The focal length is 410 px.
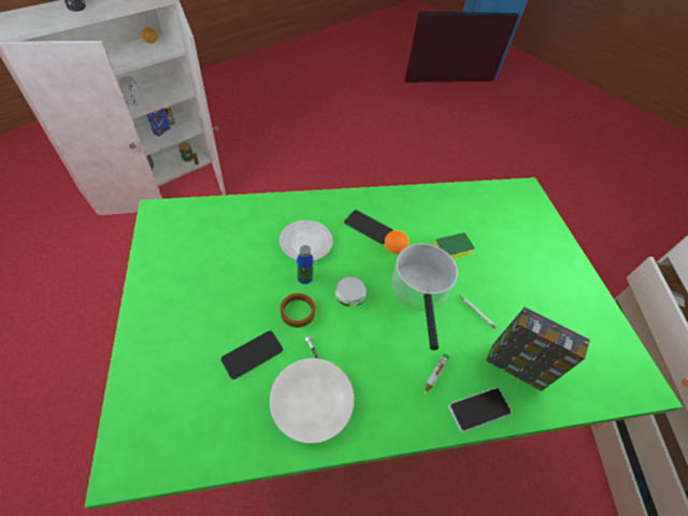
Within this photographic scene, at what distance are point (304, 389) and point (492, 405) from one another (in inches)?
18.13

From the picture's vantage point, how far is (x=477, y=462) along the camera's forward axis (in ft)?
5.014

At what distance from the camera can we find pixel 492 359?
1058 mm

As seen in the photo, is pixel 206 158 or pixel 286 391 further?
pixel 206 158

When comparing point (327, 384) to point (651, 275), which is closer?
point (327, 384)

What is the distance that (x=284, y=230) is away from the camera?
50.17 inches

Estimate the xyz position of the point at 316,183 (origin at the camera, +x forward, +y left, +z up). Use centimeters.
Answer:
(237.1, 15.9, 43.2)

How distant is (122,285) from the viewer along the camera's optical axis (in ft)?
6.111

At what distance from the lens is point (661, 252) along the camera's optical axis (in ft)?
7.411

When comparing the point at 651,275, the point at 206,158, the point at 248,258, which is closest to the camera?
the point at 248,258

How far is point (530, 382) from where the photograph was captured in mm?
1038

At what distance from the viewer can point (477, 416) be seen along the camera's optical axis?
3.221 feet

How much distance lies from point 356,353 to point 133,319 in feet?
1.928

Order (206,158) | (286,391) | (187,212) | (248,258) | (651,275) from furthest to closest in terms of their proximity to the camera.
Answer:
1. (206,158)
2. (651,275)
3. (187,212)
4. (248,258)
5. (286,391)

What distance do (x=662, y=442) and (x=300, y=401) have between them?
123.3 centimetres

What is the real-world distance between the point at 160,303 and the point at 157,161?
153.1cm

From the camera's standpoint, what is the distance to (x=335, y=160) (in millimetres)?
2505

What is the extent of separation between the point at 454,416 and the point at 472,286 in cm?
40.0

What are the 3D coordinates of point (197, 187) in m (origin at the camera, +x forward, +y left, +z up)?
(2.273, 0.814, 0.391)

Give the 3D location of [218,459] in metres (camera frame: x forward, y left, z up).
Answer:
(0.889, 0.272, -0.437)

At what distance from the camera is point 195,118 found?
2225 mm

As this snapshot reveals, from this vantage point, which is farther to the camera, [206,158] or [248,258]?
[206,158]

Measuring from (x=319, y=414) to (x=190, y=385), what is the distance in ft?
1.039
